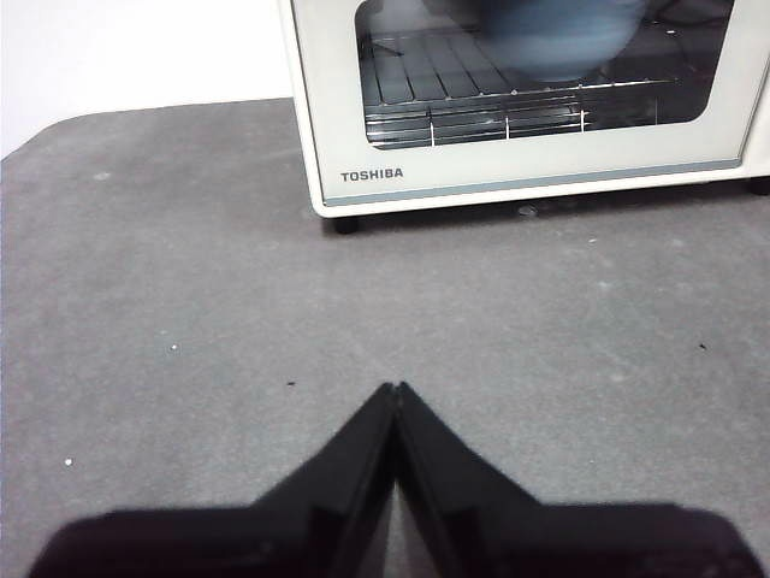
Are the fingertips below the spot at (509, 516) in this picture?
No.
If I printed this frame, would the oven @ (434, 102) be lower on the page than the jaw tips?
No.
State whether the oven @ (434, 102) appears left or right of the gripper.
Right, no doubt.
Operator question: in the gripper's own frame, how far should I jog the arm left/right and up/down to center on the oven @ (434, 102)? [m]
You'd move 0.024 m to the right and 0.061 m up.
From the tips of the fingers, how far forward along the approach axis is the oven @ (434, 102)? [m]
The oven @ (434, 102): 0.257 m.
